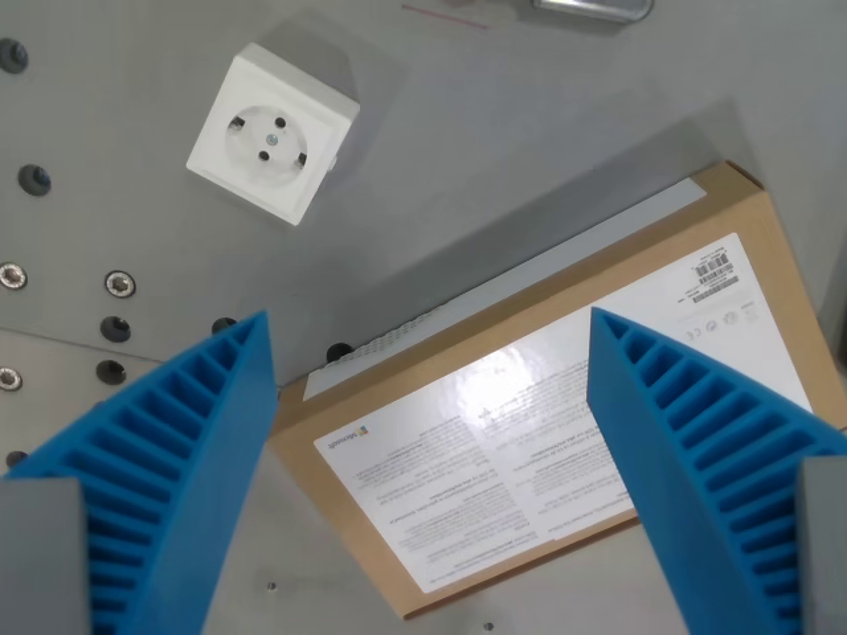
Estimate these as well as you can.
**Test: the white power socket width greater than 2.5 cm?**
yep

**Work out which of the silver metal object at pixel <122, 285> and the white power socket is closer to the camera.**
white power socket

